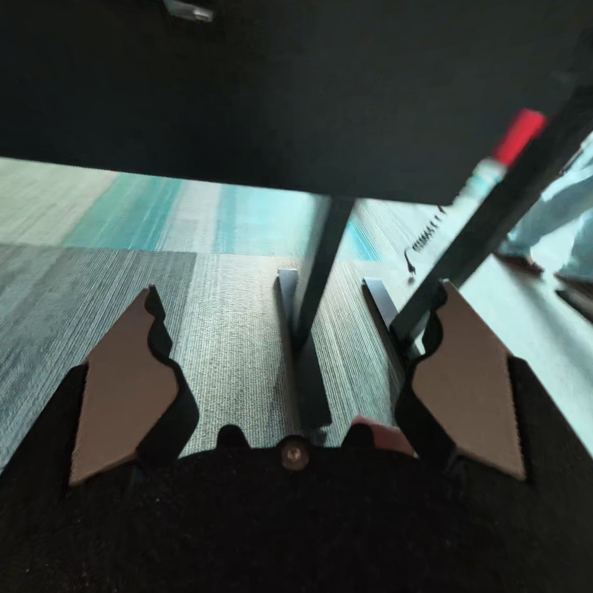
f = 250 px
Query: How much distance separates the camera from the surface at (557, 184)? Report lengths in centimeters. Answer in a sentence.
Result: From the lens, the surface at (557, 184) is about 108.4 cm away.
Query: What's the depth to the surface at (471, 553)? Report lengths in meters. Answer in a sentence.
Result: The surface at (471, 553) lies at roughly 0.040 m from the camera.
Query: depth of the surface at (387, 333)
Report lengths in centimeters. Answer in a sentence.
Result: Measured from the camera, the surface at (387, 333) is 85.0 cm away.
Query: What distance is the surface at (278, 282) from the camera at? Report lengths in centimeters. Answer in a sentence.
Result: In camera coordinates, the surface at (278, 282) has a depth of 93.9 cm.
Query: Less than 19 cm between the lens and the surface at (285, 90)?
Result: yes
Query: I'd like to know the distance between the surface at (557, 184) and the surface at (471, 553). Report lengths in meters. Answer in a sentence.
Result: The real-world distance between the surface at (557, 184) and the surface at (471, 553) is approximately 1.613 m.
